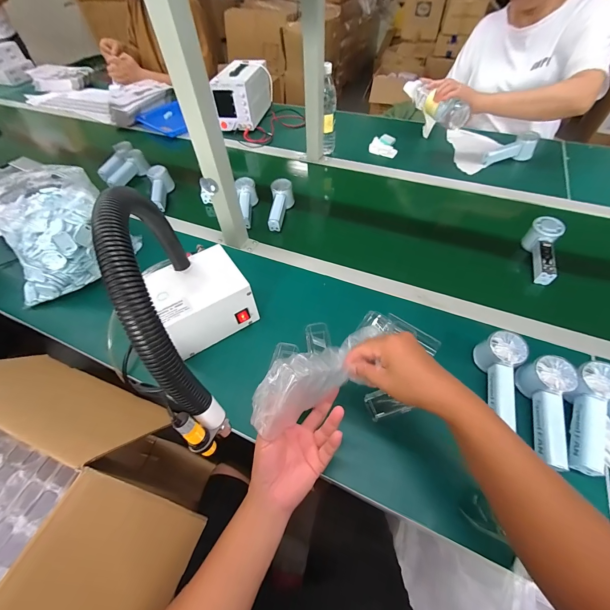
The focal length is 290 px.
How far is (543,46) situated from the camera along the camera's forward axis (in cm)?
86.8

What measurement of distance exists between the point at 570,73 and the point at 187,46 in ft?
3.321

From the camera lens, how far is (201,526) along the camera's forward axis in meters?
0.396

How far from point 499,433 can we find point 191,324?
16.88 inches

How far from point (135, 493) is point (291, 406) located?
0.696 feet

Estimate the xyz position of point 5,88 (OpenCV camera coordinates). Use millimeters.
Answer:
(-1646, -1188, 1629)

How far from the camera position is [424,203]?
3.550 feet

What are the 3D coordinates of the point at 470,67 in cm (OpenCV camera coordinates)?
(57.7, -82.6, 102.5)

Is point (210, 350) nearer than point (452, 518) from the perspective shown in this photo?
No

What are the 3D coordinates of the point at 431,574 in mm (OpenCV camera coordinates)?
(230, 491, 522)

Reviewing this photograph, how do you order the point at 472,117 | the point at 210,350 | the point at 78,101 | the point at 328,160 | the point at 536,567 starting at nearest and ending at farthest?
the point at 536,567, the point at 210,350, the point at 328,160, the point at 472,117, the point at 78,101

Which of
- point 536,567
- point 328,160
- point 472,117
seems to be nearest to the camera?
point 536,567

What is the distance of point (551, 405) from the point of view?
0.399 meters

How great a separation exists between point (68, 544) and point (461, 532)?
0.445 meters

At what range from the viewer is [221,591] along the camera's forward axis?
0.994ft

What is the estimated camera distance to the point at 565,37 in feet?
2.705

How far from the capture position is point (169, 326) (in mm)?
444

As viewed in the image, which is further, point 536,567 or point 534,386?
point 534,386

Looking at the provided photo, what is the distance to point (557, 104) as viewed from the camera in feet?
2.446

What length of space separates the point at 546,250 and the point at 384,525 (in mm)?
634

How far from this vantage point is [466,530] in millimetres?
359

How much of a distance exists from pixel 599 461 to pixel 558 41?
1118 mm

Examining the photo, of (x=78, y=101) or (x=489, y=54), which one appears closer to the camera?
(x=489, y=54)
